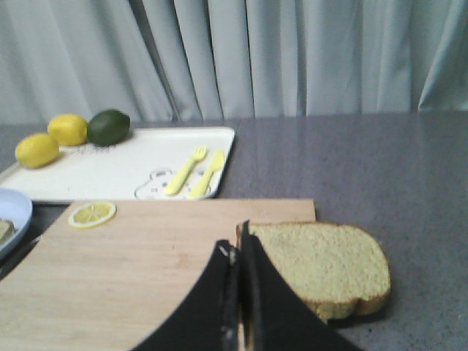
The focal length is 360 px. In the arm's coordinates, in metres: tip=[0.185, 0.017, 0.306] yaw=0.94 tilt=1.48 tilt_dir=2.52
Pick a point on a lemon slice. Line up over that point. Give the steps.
Lemon slice: at (92, 213)
Where the gripper would land: below the image
Offset right in the image ≈ -0.204 m
Offset up in the image ≈ 0.307 m
Image right, in the arm's axes = (cos(yaw), sin(yaw)) = (cos(0.94), sin(0.94)) = (0.590, 0.808)
Image up, in the arm's axes = (-sin(yaw), cos(yaw)) = (-0.808, 0.590)
Move = offset right · image right + offset up · image up = -0.204 · (0.590, 0.808) + 0.307 · (-0.808, 0.590) = (-0.368, 0.016) m
Goal = tip + move = (0.185, 0.017) + (-0.368, 0.016) = (-0.183, 0.033) m
Distance to move = √((-0.368)² + 0.016²) = 0.368 m
Lined up already (within 0.02 m)? 0.368 ≥ 0.02, so no
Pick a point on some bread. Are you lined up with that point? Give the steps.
Bread: at (322, 265)
Where the gripper would land: below the image
Offset right in the image ≈ 0.064 m
Offset up in the image ≈ 0.175 m
Image right, in the arm's axes = (cos(yaw), sin(yaw)) = (cos(0.94), sin(0.94)) = (0.590, 0.808)
Image up, in the arm's axes = (-sin(yaw), cos(yaw)) = (-0.808, 0.590)
Move = offset right · image right + offset up · image up = 0.064 · (0.590, 0.808) + 0.175 · (-0.808, 0.590) = (-0.104, 0.155) m
Goal = tip + move = (0.185, 0.017) + (-0.104, 0.155) = (0.081, 0.172) m
Distance to move = √((-0.104)² + 0.155²) = 0.187 m
Lined up (within 0.02 m)? 0.187 ≥ 0.02, so no
